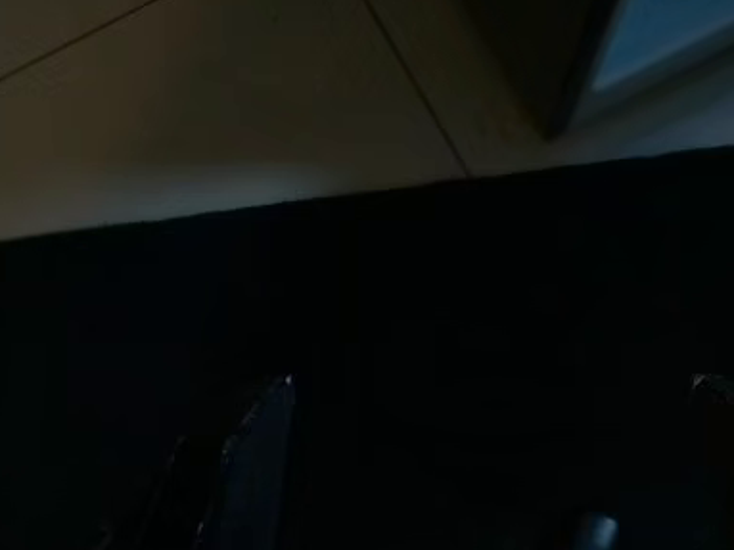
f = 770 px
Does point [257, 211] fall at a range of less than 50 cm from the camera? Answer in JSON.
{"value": false}
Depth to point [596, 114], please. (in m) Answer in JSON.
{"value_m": 0.626}
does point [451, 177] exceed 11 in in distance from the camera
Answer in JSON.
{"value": true}
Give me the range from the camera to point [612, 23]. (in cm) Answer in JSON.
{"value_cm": 46.2}
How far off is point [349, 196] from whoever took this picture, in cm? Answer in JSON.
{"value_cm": 67.0}
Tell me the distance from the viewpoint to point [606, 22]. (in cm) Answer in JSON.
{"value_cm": 45.7}
